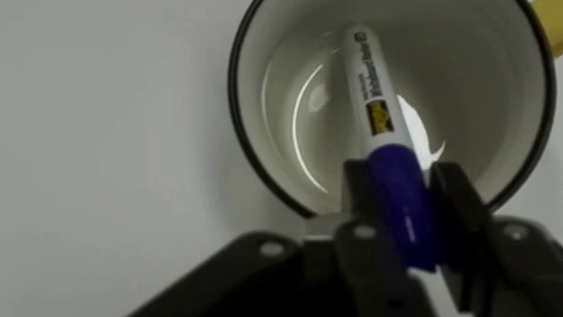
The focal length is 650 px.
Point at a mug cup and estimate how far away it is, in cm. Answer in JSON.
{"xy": [473, 43], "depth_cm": 21.4}
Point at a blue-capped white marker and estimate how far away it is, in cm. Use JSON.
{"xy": [378, 118], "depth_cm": 19.0}
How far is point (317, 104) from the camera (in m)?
0.255
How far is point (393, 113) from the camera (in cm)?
19.0
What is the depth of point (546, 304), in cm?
9.8
